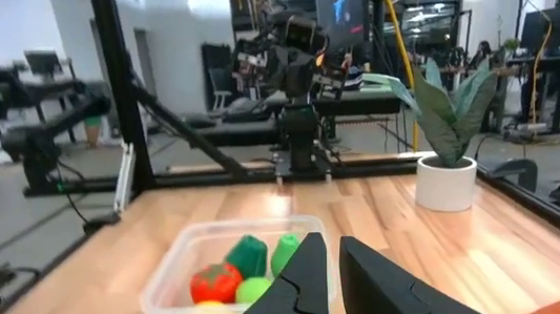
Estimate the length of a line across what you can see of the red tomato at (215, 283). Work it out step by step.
Physical size ≈ 5.3 cm
Endpoints: (190, 283), (240, 283)
Size in pixels = 240 - 190 = 50 px
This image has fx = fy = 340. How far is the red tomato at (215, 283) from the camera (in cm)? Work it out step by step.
Depth = focal length * physical size / size in pixels = 340 * 5.3 / 50 = 36.0 cm
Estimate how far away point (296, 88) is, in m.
0.55
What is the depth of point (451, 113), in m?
0.52
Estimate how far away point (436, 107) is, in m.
0.51
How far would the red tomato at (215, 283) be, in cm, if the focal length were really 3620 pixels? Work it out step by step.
Depth = focal length * physical size / size in pixels = 3620 * 5.3 / 50 = 383.7 cm
